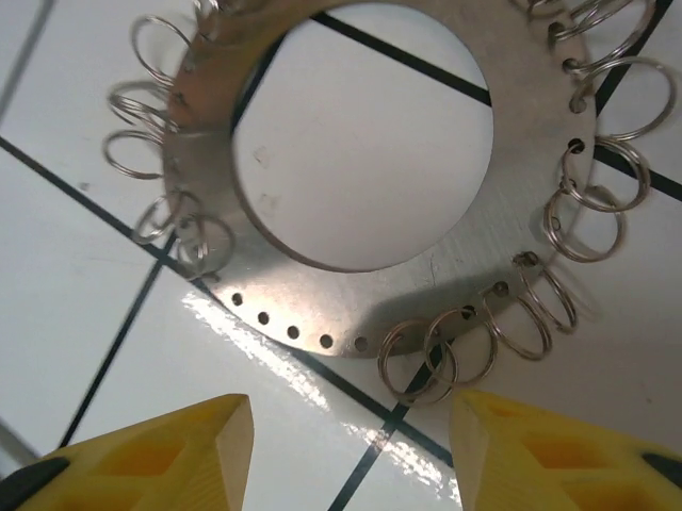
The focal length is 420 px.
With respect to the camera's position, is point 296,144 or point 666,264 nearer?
point 666,264

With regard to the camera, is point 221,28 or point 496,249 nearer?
point 496,249

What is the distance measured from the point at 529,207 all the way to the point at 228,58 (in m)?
0.112

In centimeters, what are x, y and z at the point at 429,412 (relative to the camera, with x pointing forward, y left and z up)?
(13.0, -2.8, -4.7)

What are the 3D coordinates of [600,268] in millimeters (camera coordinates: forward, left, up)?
(119, -74, -3)

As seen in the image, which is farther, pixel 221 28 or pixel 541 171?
pixel 221 28

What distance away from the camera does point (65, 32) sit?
0.166m

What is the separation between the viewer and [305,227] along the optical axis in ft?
0.461

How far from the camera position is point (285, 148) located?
0.468 ft

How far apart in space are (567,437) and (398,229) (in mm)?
77

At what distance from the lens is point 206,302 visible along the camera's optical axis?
150 millimetres

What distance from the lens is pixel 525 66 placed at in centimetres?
12.3

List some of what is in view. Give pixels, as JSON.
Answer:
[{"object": "keyring", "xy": [493, 339]}]

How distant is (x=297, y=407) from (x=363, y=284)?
0.047 metres

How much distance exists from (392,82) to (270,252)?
6.8 cm

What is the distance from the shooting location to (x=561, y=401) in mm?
121

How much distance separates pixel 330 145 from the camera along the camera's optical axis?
13.9 centimetres

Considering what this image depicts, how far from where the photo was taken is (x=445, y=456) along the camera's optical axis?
0.129 meters
